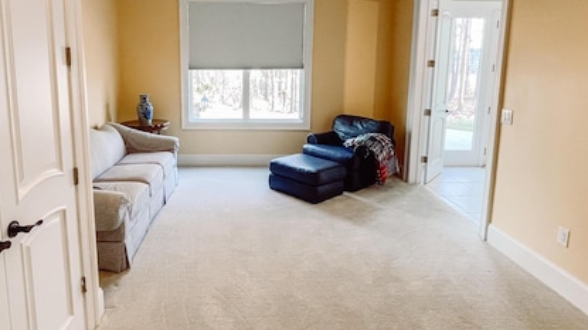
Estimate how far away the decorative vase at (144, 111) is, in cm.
498.4
